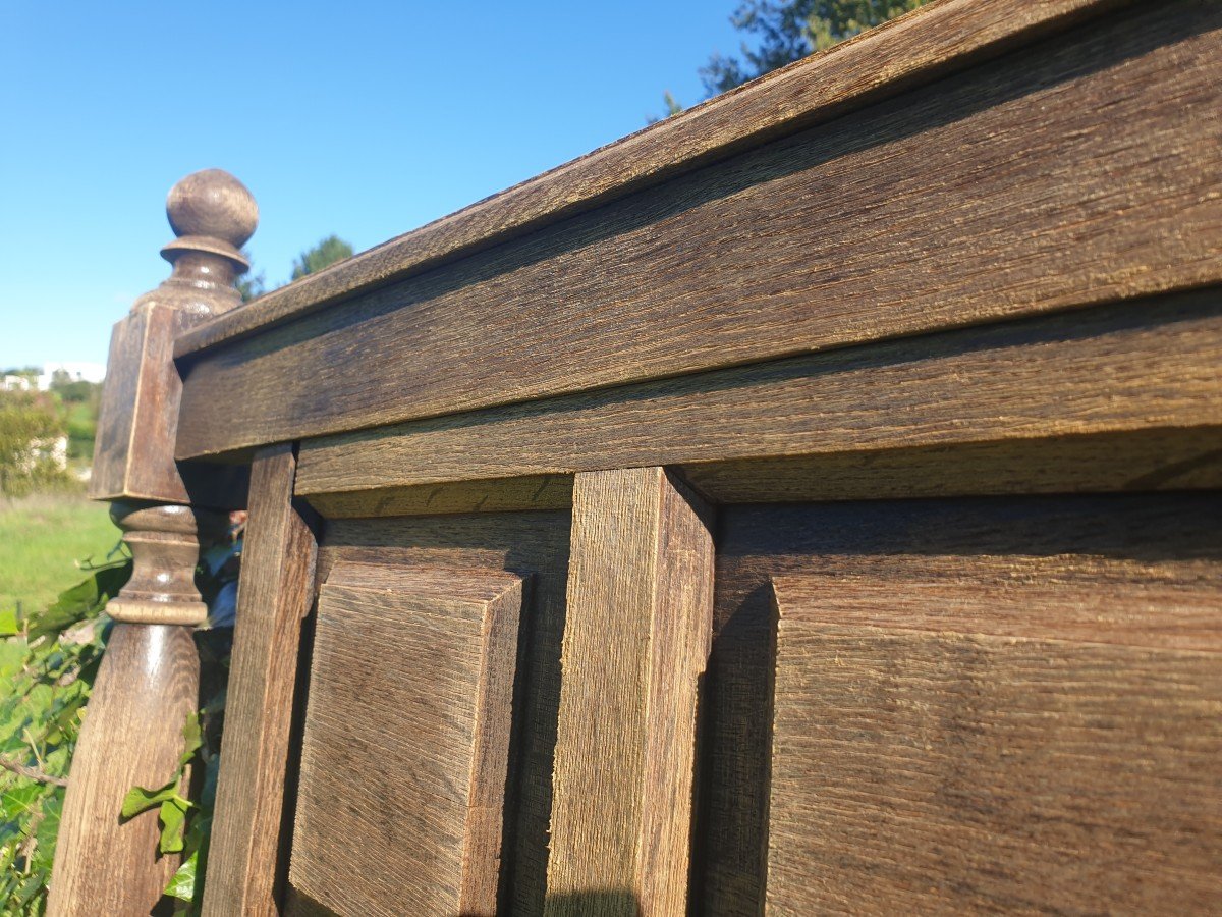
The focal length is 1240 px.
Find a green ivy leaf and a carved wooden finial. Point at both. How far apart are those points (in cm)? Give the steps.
Green ivy leaf: at (80, 599), depth ≈ 84.0 cm
Carved wooden finial: at (206, 244), depth ≈ 79.2 cm
Difference in the image plane ≈ 25.4 cm
Depth difference = 84.0 - 79.2 = 4.8 cm
Total distance = √(difference in the image plane² + depth difference²) = √(25.4² + 4.8²) = 25.8 cm
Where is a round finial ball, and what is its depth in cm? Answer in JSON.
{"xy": [213, 207], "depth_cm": 78.9}
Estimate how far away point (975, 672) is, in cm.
42.1
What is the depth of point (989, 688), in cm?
41.9
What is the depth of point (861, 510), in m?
0.466
